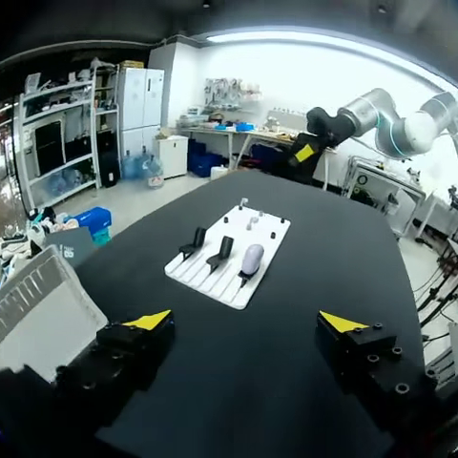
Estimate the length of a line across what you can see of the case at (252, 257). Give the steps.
Actual span ≈ 5.5 cm
Edges: (246, 277), (257, 244)
Apparent span = √((257 − 246)² + (277 − 244)²) = 35 px
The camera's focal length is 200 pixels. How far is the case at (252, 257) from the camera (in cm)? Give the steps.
Depth = focal length × actual span / apparent span = 200 × 5.5 / 35 = 31.4 cm
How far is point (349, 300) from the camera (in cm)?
33.0
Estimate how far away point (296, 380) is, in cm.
20.9
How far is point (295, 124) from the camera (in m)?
2.71
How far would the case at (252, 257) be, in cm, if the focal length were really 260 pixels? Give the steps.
Depth = focal length × actual span / apparent span = 260 × 5.5 / 35 = 40.9 cm
